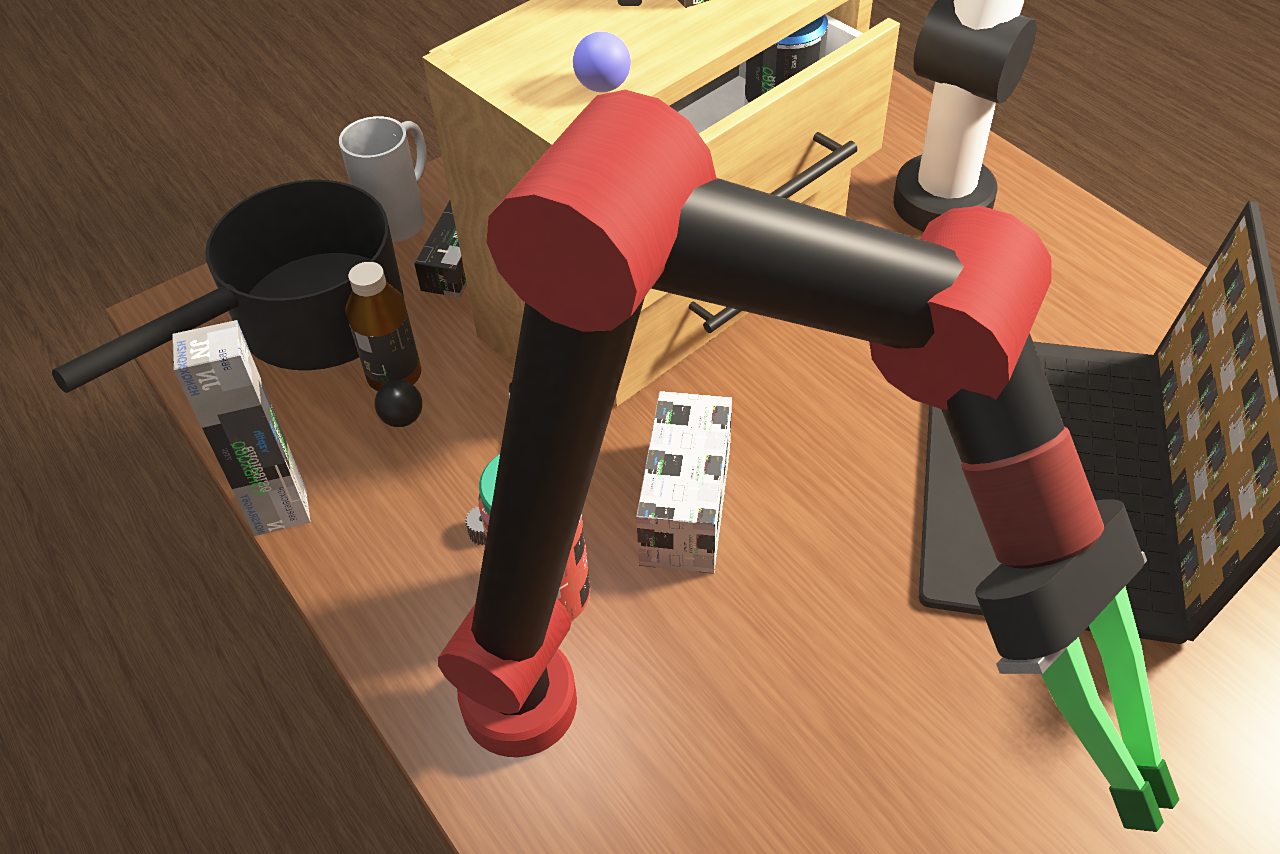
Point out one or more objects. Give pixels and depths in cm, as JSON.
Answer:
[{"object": "mug", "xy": [387, 169], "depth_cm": 119.2}, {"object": "box", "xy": [241, 425], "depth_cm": 92.3}]

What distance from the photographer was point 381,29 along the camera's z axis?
325.1cm

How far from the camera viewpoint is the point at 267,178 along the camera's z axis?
2854 millimetres

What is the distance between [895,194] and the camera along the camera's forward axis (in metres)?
1.257

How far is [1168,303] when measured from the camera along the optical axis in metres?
1.166

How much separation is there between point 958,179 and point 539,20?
18.71 inches

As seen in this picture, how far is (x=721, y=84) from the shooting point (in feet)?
3.729

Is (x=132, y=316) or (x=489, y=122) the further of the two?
(x=132, y=316)

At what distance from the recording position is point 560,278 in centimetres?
46.7

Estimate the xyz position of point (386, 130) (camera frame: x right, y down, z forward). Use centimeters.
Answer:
(-25.9, -30.3, 122.7)

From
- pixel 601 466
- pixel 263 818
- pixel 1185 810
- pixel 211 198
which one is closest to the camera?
pixel 1185 810

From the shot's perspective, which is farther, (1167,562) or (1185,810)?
(1167,562)

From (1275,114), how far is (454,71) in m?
2.621

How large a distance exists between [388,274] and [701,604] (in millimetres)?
441

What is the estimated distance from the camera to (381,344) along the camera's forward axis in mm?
1075

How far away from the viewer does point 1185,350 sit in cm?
103.3

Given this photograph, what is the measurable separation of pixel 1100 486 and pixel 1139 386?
127 mm

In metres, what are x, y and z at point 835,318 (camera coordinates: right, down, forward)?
(0.085, -0.047, 0.522)
